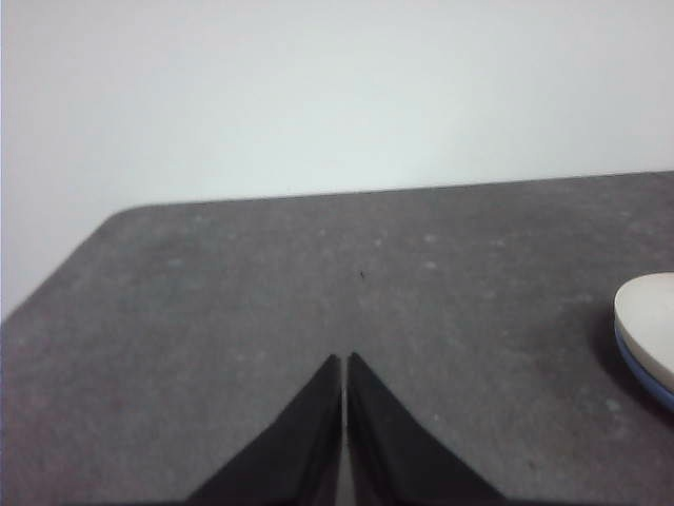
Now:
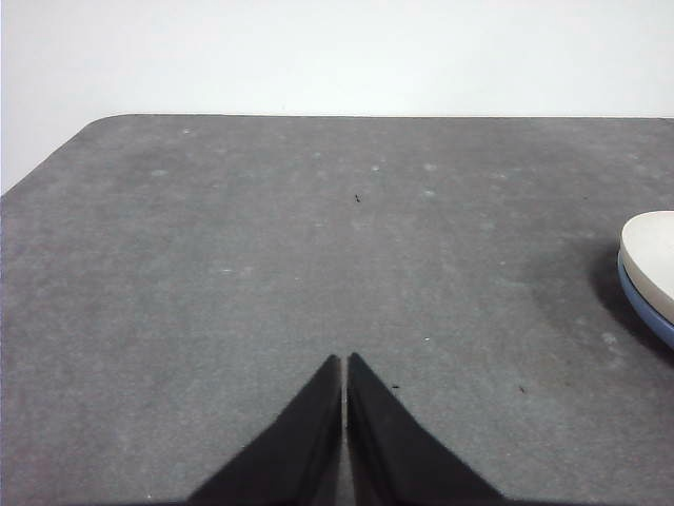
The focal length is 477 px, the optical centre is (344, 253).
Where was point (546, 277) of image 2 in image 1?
[548, 345]
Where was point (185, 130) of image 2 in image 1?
[198, 218]
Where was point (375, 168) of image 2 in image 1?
[378, 242]
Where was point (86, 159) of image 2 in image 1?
[107, 254]
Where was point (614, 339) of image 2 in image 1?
[618, 407]
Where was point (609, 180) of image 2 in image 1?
[604, 240]
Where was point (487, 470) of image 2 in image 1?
out of view
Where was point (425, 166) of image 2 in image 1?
[426, 237]
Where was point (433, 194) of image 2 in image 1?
[434, 266]
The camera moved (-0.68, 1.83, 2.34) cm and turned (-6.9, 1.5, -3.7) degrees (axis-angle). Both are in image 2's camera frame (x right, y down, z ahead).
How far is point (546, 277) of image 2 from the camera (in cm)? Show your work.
Same point in image 1: (548, 345)
Lens distortion: small
Without the rotation = (548, 345) rotated by (6.9, -1.5, 3.7) degrees = (526, 298)
Disparity in y = 298 - 277 = 21 px
Pixels from centre = 298 - 253 = 45 px
Depth = (focal length · move down - pixels from centre · move ahead) / disparity = (477 · 1.83 - 45 · 2.34) / 21 = (872.91 - 105.3) / 21 = 767.61 / 21 = 36.6 cm
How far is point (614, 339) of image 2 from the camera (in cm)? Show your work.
Same point in image 1: (618, 407)
Lens distortion: small
Without the rotation = (618, 407) rotated by (6.9, -1.5, 3.7) degrees = (585, 360)
Disparity in x = 585 - 614 = -29 px
Pixels from centre = 585 - 344 = 241 px
Depth = (focal length · move right - pixels from centre · move ahead) / disparity = (477 · (-0.68) - 241 · 2.34) / (-29) = (-324.36 - 563.94) / (-29) = -888.3 / (-29) = 30.6 cm
